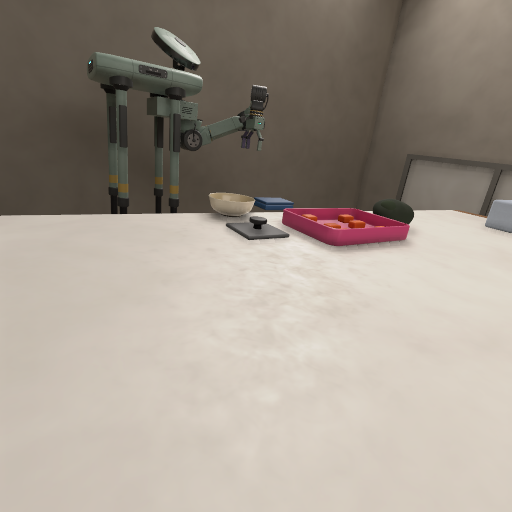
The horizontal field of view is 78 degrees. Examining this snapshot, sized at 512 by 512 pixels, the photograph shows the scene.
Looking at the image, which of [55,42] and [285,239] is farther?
[55,42]

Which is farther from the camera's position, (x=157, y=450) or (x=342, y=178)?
(x=342, y=178)

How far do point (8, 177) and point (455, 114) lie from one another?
3.33 meters

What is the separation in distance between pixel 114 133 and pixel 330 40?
214.5 cm

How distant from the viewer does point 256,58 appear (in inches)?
96.03

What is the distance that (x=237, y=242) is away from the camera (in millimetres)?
815

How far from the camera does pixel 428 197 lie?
283.2 cm

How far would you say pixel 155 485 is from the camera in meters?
0.23

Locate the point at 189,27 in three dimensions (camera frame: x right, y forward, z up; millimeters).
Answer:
(-447, 2132, 1537)

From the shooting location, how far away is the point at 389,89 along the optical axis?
3.15m

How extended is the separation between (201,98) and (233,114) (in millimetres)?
282

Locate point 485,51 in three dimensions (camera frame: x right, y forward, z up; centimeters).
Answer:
(177.2, 244.7, 157.9)

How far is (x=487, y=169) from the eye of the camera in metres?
2.43

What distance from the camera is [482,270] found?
0.84 meters

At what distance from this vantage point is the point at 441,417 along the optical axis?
332 millimetres

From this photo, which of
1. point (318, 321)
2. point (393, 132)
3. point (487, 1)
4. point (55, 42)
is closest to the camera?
point (318, 321)

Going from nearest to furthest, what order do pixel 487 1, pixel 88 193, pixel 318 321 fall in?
pixel 318 321
pixel 88 193
pixel 487 1

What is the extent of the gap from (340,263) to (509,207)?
114.6 cm

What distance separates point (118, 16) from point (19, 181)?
1169 millimetres

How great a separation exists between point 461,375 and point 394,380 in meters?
0.10

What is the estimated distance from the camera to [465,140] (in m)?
2.62

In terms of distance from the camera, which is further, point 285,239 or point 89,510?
point 285,239

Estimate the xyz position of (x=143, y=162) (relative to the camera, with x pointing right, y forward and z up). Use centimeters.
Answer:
(-80.8, 227.6, 67.1)
